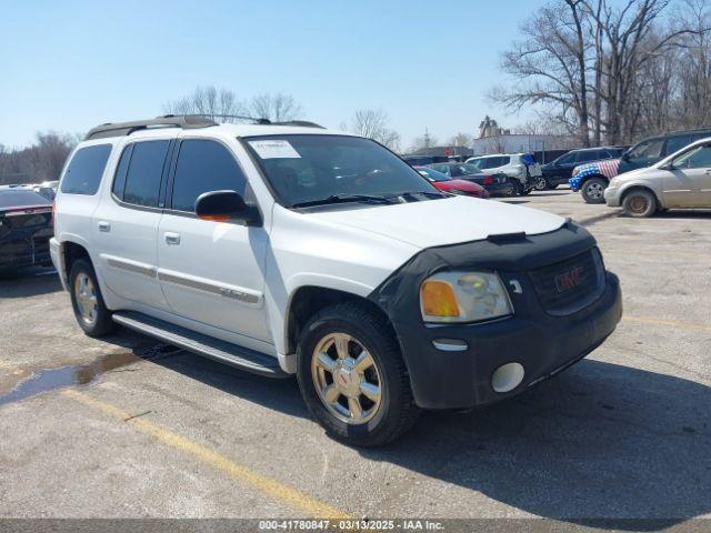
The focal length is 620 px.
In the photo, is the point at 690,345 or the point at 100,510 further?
the point at 690,345

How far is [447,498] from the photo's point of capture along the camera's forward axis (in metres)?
3.05

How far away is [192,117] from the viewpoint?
4.95 m

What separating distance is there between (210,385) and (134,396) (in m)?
0.54

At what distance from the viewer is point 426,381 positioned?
10.2 feet

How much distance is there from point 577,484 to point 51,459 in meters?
2.94

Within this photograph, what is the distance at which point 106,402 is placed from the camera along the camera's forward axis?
4.47 metres

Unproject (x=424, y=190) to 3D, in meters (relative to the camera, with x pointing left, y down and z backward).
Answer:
(-0.53, -0.58, -4.72)

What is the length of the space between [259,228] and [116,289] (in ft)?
6.95

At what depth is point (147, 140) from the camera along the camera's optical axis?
16.9 feet

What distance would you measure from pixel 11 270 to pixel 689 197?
12597mm

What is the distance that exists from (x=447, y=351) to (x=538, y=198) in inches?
807

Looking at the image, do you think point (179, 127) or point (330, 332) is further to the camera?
point (179, 127)

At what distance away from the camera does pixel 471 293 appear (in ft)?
10.3

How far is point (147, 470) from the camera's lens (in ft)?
11.4

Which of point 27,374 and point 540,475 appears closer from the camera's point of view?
point 540,475

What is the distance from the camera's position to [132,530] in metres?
2.93

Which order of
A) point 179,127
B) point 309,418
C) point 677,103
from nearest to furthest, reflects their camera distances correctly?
point 309,418 < point 179,127 < point 677,103

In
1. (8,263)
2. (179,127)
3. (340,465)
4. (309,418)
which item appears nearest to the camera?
(340,465)

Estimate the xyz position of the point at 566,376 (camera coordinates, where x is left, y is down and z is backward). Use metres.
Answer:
(-1.52, 0.80, -4.49)

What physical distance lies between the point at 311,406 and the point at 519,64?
50.5 metres

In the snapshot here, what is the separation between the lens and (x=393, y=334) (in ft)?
10.8

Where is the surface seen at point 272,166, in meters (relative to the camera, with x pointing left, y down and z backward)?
(0.55, -0.67, -4.15)
